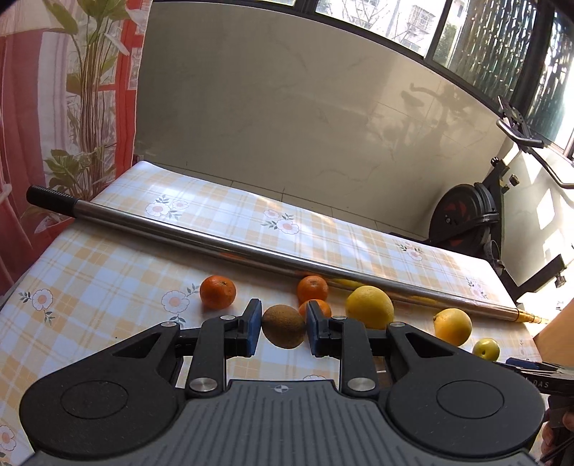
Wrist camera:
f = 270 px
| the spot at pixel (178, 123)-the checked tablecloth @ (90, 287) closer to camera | checked tablecloth @ (90, 287) |
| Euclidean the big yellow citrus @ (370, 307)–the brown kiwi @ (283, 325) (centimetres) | 19 |
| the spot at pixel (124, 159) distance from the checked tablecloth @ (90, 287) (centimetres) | 74 |
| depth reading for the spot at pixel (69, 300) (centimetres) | 23 |
